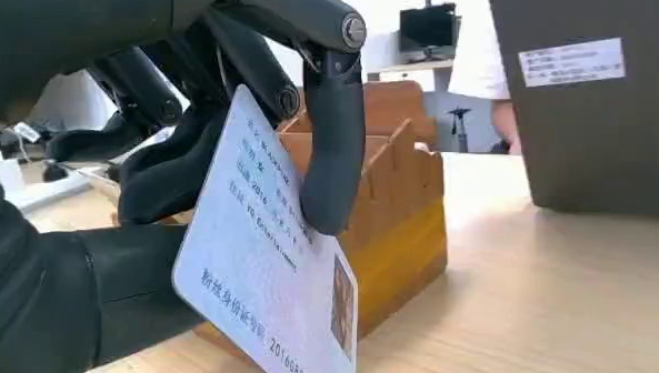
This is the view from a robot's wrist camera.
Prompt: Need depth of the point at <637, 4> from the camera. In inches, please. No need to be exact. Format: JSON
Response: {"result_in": 11}

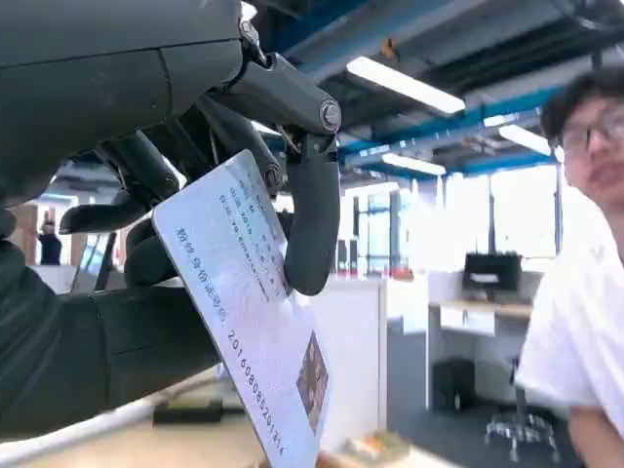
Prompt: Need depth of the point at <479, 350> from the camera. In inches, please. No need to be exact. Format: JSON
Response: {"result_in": 97}

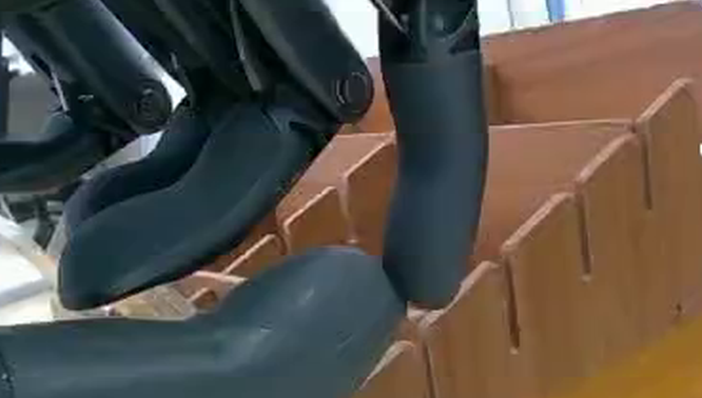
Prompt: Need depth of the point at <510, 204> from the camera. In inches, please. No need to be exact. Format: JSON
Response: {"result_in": 9}

